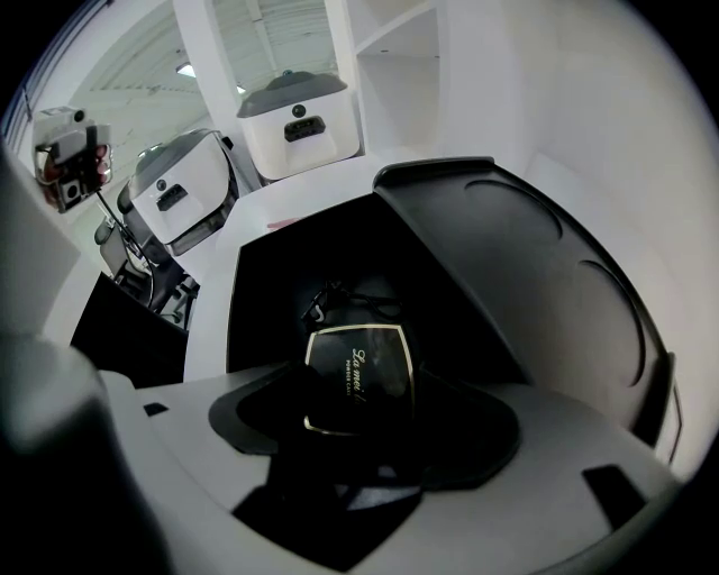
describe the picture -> A wide-angle wrist camera view looks past dark gripper jaws at a gold-trimmed black item by an open black container on a white surface, with white and grey devices behind.
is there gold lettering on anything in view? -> Yes, there's gold lettering on a black item with a gold border.
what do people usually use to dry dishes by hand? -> a dish towel
Give the depth of the black box at (267, 286) relative to the camera. [cm] -> 14.3 centimetres
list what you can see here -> A black item with gold lettering and a gold border, a black open container with a lid, a thin black cord, white and grey devices at the back, a white surface and white shelving.
In this image, is the spot at (348, 138) over 110 centimetres away from the camera? -> no
